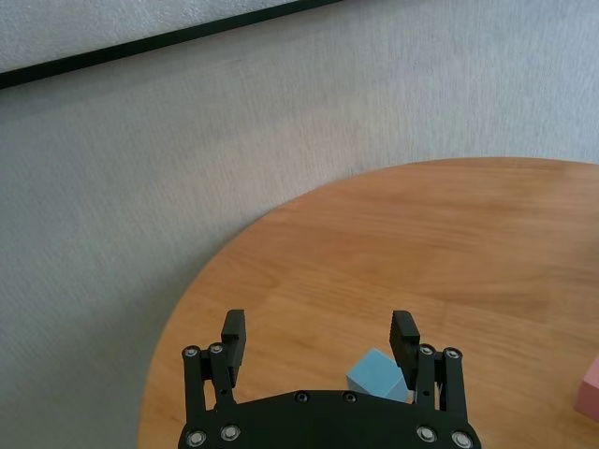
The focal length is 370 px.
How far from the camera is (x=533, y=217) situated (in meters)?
0.399

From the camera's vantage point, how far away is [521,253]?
0.357m

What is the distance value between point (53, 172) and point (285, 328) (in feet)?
0.974

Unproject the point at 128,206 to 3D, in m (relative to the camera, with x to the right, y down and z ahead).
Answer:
(-0.201, -0.027, 0.442)

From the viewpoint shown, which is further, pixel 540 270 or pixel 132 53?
pixel 132 53

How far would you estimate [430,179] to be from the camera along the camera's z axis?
518 millimetres

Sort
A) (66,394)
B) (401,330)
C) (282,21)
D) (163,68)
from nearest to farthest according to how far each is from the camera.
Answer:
1. (401,330)
2. (163,68)
3. (282,21)
4. (66,394)

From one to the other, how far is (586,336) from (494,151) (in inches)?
22.61

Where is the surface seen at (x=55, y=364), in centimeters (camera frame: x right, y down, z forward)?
(-30.9, 17.6, 47.0)

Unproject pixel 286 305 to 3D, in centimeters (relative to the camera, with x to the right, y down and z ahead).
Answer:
(-0.8, 7.7, 36.5)

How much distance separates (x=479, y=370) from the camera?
0.265 m

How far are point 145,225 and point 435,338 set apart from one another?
0.356m

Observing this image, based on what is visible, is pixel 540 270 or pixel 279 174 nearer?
pixel 540 270

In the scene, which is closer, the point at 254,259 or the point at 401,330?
the point at 401,330

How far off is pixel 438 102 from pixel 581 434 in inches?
21.08

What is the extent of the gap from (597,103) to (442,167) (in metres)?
0.657

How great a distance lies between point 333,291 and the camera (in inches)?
14.49

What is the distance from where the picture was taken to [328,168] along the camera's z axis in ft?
1.857

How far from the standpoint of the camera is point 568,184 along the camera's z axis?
435 mm

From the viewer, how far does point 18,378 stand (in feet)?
1.486

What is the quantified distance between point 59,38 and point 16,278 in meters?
0.263

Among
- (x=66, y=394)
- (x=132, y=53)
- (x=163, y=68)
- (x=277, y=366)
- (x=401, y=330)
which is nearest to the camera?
(x=401, y=330)

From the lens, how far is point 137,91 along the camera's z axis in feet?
1.307
